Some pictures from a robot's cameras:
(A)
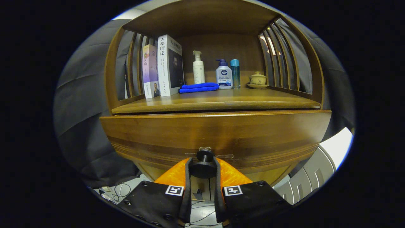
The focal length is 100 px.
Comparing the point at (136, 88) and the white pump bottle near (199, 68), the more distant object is the white pump bottle near (199, 68).
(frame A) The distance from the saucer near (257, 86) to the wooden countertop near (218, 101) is 29 cm.
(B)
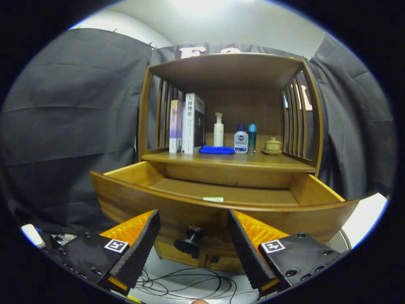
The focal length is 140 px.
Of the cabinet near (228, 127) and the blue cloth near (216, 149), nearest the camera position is the blue cloth.
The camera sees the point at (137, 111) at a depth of 95 cm.
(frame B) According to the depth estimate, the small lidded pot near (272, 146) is 52 cm from the camera.
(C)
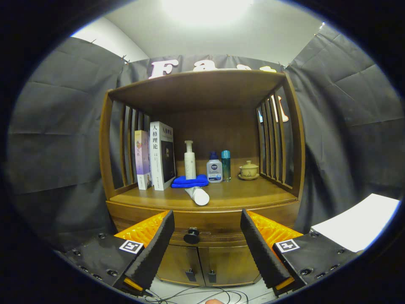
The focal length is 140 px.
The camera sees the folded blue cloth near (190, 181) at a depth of 49 cm.
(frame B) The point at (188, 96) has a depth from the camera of 51 cm.
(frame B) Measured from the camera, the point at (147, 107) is 43 cm away.
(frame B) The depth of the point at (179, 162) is 38 cm.
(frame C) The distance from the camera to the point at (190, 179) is 54 cm.
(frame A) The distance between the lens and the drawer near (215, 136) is 13 cm.
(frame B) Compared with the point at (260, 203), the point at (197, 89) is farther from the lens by 33 cm.
